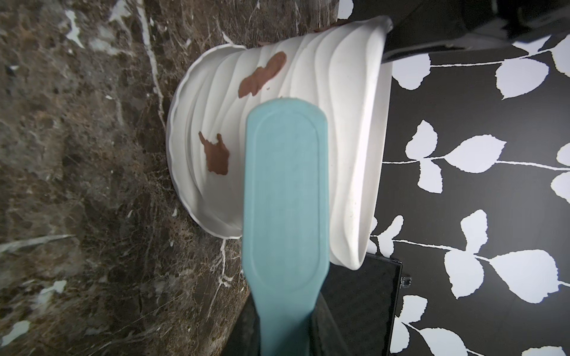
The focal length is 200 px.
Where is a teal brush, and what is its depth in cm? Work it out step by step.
Position in the image: (286, 184)
Edge pixels: (243, 226), (328, 226)
Apparent size = 328 - 243 = 85 px
True size ≈ 3.2 cm
Distance from the camera = focal length × true size / apparent size = 200 × 3.2 / 85 = 7.5 cm
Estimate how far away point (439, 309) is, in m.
0.494
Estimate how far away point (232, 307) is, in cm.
30.6
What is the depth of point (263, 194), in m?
0.075
